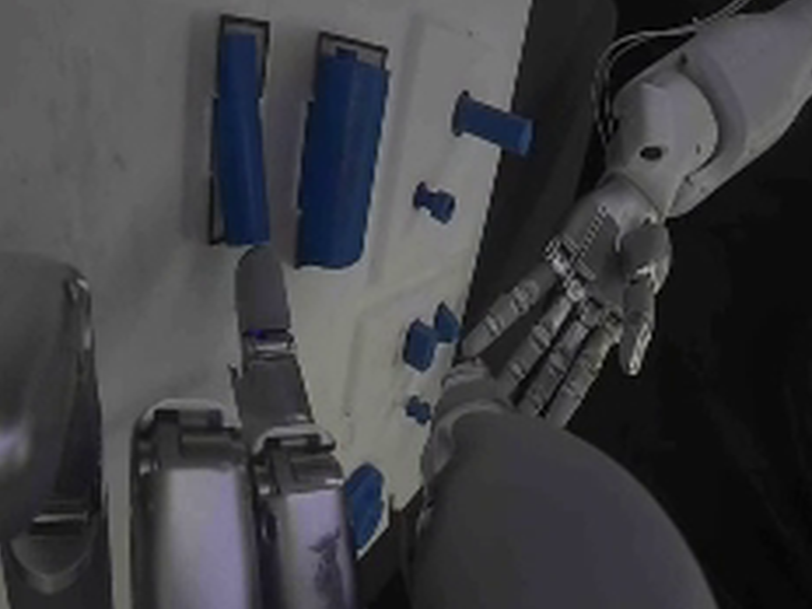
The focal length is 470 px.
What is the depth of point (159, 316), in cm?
15.9
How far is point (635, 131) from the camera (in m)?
0.35
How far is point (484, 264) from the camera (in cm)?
41.5
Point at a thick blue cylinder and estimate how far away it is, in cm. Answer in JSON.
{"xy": [512, 134], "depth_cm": 24.5}
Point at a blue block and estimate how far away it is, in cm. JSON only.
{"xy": [348, 99], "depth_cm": 15.7}
